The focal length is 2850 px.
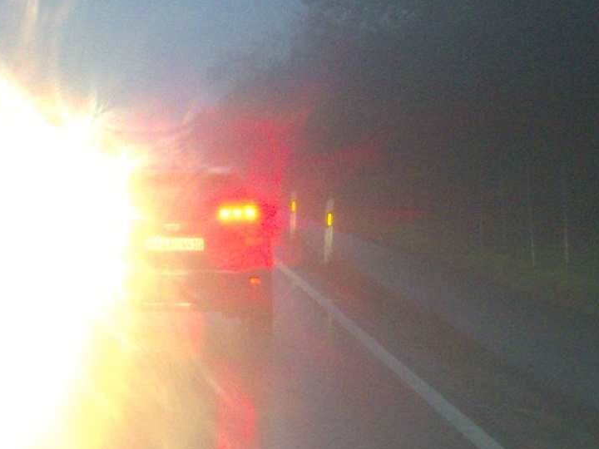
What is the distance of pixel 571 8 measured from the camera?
1463 inches

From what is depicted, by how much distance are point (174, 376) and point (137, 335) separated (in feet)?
1.65

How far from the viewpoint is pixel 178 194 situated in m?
24.1

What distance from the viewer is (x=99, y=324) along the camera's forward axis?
2392cm

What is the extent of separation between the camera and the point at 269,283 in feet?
78.6

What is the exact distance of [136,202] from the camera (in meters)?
24.0

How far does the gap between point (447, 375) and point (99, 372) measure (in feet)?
14.8

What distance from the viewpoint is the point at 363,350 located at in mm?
23929

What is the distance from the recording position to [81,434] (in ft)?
78.0

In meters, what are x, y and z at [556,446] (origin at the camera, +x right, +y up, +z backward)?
(1.53, -1.31, -17.01)

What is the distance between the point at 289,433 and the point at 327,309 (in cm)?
109

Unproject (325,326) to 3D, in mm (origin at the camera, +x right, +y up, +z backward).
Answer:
(223, -853, -23966)

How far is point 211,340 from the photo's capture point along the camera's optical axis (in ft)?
78.9

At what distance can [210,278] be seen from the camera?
23.9 metres

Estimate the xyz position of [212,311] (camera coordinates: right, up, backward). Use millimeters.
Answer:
(-740, -736, -24260)

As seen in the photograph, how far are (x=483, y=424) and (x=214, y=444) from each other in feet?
22.0

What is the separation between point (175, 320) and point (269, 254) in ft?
3.24

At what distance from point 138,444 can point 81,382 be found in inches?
27.6
